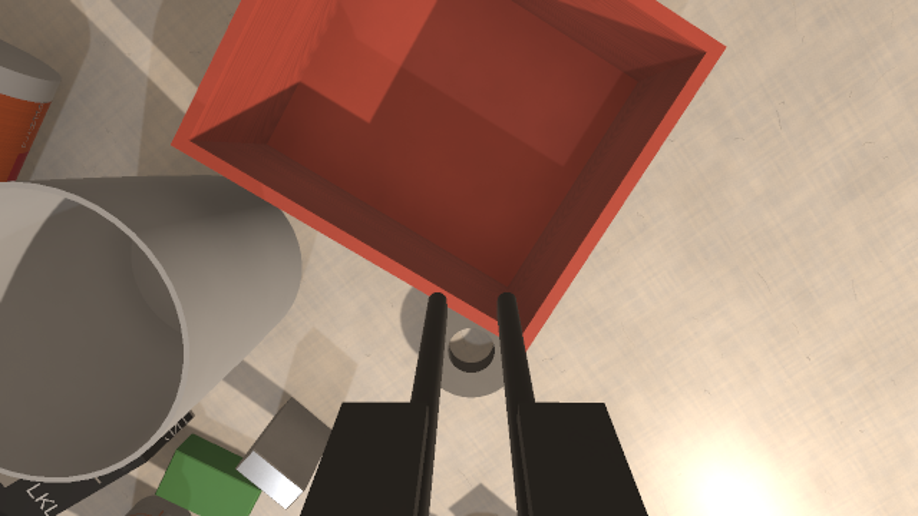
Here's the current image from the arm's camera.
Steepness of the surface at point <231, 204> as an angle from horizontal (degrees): 88 degrees
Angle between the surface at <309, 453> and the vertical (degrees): 0 degrees
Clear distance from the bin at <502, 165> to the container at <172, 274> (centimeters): 2.2 centimetres
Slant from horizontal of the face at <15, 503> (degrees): 0 degrees
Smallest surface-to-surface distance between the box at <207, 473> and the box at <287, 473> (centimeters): 3.9 centimetres
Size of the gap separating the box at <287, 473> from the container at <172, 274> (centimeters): 4.8 centimetres
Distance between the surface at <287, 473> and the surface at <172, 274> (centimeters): 17.0 centimetres
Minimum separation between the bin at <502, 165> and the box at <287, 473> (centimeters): 14.6 centimetres
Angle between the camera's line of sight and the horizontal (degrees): 79 degrees
